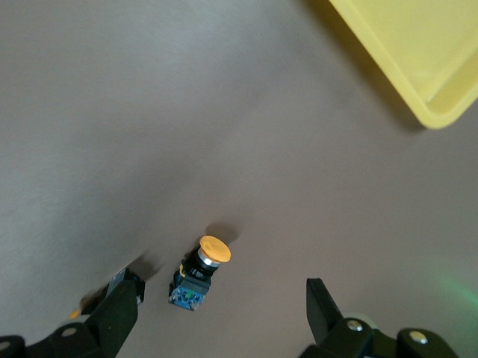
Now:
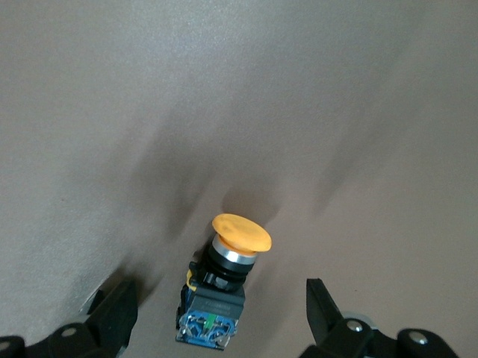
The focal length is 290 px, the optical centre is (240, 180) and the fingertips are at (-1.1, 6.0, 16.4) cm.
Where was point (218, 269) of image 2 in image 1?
[199, 267]
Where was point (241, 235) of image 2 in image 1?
[214, 251]
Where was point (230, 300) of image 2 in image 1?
[202, 284]
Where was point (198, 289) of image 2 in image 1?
[186, 276]
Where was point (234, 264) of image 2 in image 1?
[208, 266]
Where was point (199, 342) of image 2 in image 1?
[181, 305]
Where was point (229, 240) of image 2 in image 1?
[207, 253]
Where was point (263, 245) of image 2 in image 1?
[225, 258]
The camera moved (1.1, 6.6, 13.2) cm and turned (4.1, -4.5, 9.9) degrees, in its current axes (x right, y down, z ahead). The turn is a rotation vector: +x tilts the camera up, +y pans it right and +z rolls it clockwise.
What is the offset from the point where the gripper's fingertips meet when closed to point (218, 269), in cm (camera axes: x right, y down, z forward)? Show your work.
Same point in image 1: (199, 267)
Lens distortion: small
With the camera's turn undone = (199, 267) rotated by (-4.1, 4.5, -9.9) degrees = (239, 293)
Parallax in y = 293 − 269 = 24 px
Pixels from centre = 293 − 180 = 113 px
Depth = (focal length × move down − pixels from centre × move ahead) ÷ parallax = (290 × 6.6 − 113 × 13.2) ÷ 24 = (1914 − 1491.6) ÷ 24 = 422.4 ÷ 24 = 17.6 cm
Right of the camera = (x − centre x) × depth ÷ focal length = (218 − 240) × 17.6 ÷ 290 = -1.3 cm
Down from the camera = (y − centre y) × depth ÷ focal length = (269 − 180) × 17.6 ÷ 290 = 5.4 cm
Offset = (right, down, depth) − fingertips = (-1.3, 5.4, 17.6) − (-1.1, 6.0, 16.4) = (-0.2, -0.6, 1.2) cm
Between the fingers? maybe
